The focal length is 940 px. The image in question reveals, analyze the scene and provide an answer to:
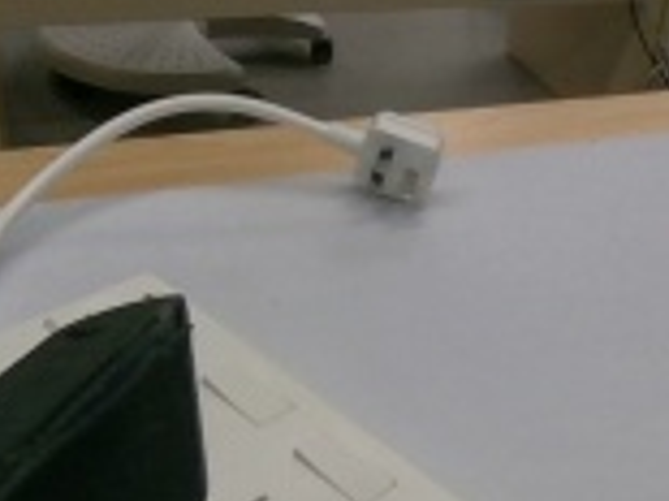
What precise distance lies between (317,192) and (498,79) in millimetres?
1757

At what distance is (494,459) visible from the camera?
30.6cm

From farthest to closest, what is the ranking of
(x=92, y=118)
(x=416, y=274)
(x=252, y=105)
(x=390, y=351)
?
1. (x=92, y=118)
2. (x=252, y=105)
3. (x=416, y=274)
4. (x=390, y=351)

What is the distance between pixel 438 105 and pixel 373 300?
66.18 inches

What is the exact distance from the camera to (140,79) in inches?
74.68

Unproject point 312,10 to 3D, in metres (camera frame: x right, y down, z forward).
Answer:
(-0.028, -0.383, 1.545)

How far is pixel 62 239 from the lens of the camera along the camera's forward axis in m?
0.418

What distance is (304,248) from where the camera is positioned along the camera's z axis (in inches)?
16.33

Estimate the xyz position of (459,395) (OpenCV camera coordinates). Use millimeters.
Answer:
(45, 52, 335)

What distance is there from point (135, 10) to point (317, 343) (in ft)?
4.025

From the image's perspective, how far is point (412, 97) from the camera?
2.041m

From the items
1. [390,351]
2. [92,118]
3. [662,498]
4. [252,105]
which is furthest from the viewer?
[92,118]

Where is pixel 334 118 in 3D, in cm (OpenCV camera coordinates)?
(0.7, -26.6, 194.8)

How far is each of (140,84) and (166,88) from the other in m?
0.047

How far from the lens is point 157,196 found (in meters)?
0.449

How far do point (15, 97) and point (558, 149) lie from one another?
1.674 metres

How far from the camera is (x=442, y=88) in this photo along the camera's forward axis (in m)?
2.088

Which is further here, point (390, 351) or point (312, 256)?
point (312, 256)

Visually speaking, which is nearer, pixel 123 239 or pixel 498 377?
pixel 498 377

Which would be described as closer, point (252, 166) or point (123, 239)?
point (123, 239)

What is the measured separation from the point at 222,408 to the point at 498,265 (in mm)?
158

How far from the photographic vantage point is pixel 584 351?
35.4 centimetres

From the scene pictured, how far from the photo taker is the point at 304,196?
0.453 meters
